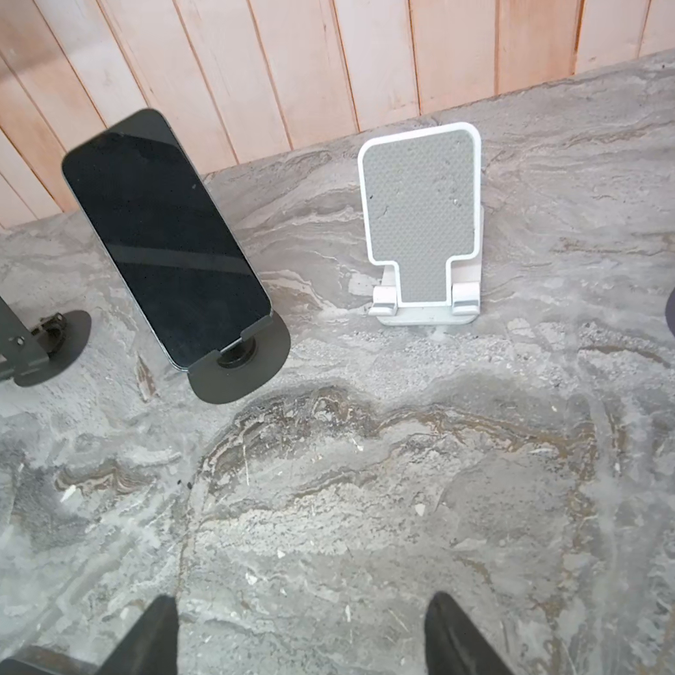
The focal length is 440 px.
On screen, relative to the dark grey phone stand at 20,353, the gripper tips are lower.
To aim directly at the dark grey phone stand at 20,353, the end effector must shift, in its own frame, down.
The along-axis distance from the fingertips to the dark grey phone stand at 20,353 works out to 27.5 centimetres.
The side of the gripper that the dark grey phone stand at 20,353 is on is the left.
